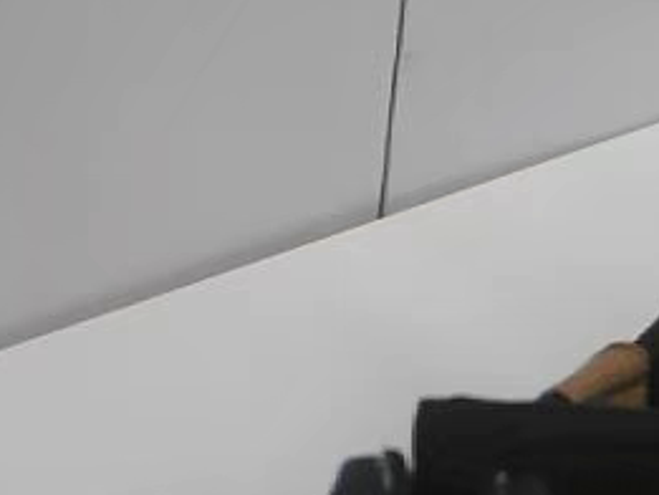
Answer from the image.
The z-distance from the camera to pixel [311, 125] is sixty-two centimetres.
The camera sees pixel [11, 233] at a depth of fifty-five centimetres.
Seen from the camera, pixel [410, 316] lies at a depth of sixty centimetres.
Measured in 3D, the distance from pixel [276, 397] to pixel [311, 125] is fourteen centimetres.
